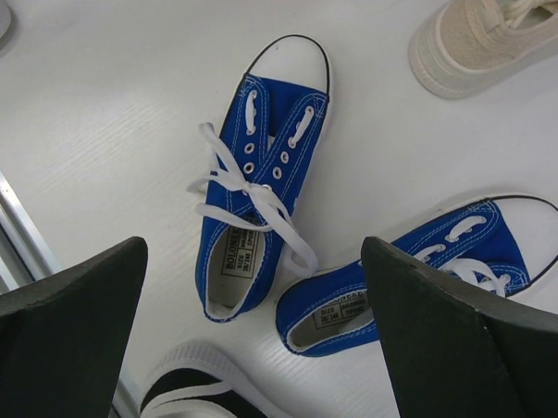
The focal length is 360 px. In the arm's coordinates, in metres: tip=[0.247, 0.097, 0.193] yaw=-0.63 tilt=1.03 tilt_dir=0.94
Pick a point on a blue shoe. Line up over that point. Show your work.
Blue shoe: at (265, 144)
Where the gripper would land: (256, 253)
Offset right in the image ≈ 0.006 m
Offset up in the image ≈ 0.084 m
Image right, in the arm's axes = (cos(yaw), sin(yaw)) = (cos(-0.63), sin(-0.63)) = (0.808, -0.589)
Image up, in the arm's axes = (-sin(yaw), cos(yaw)) = (0.589, 0.808)
Move = offset right × image right + offset up × image up = 0.006 × (0.808, -0.589) + 0.084 × (0.589, 0.808) = (0.054, 0.064) m
New position = tip + move = (0.247, 0.097) + (0.054, 0.064) = (0.301, 0.161) m
Length of the move = √(0.054² + 0.064²) = 0.084 m
Lined up before moving (within 0.02 m)? 0.084 ≥ 0.02, so no
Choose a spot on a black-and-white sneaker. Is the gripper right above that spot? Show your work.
Black-and-white sneaker: at (197, 381)
Where the gripper would land: (256, 253)
Offset right in the image ≈ -0.043 m
Offset up in the image ≈ -0.095 m
Image right, in the arm's axes = (cos(yaw), sin(yaw)) = (cos(-0.63), sin(-0.63)) = (0.808, -0.589)
Image up, in the arm's axes = (-sin(yaw), cos(yaw)) = (0.589, 0.808)
Move = offset right × image right + offset up × image up = -0.043 × (0.808, -0.589) + (-0.095) × (0.589, 0.808) = (-0.091, -0.051) m
New position = tip + move = (0.247, 0.097) + (-0.091, -0.051) = (0.156, 0.046) m
Length of the move = √((-0.091)² + (-0.051)²) = 0.104 m
Lined up (within 0.02 m)? 0.104 ≥ 0.02, so no
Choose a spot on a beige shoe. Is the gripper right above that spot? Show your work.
Beige shoe: at (499, 29)
Where the gripper would land: (256, 253)
Offset right in the image ≈ 0.178 m
Offset up in the image ≈ 0.162 m
Image right, in the arm's axes = (cos(yaw), sin(yaw)) = (cos(-0.63), sin(-0.63)) = (0.808, -0.589)
Image up, in the arm's axes = (-sin(yaw), cos(yaw)) = (0.589, 0.808)
Move = offset right × image right + offset up × image up = 0.178 × (0.808, -0.589) + 0.162 × (0.589, 0.808) = (0.239, 0.026) m
New position = tip + move = (0.247, 0.097) + (0.239, 0.026) = (0.486, 0.123) m
Length of the move = √(0.239² + 0.026²) = 0.240 m
Lined up (within 0.02 m)? 0.240 ≥ 0.02, so no
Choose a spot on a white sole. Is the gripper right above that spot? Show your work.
White sole: at (197, 355)
Where the gripper would land: (256, 253)
Offset right in the image ≈ -0.049 m
Offset up in the image ≈ -0.084 m
Image right, in the arm's axes = (cos(yaw), sin(yaw)) = (cos(-0.63), sin(-0.63)) = (0.808, -0.589)
Image up, in the arm's axes = (-sin(yaw), cos(yaw)) = (0.589, 0.808)
Move = offset right × image right + offset up × image up = -0.049 × (0.808, -0.589) + (-0.084) × (0.589, 0.808) = (-0.089, -0.039) m
New position = tip + move = (0.247, 0.097) + (-0.089, -0.039) = (0.158, 0.058) m
Length of the move = √((-0.089)² + (-0.039)²) = 0.097 m
Lined up (within 0.02 m)? 0.097 ≥ 0.02, so no
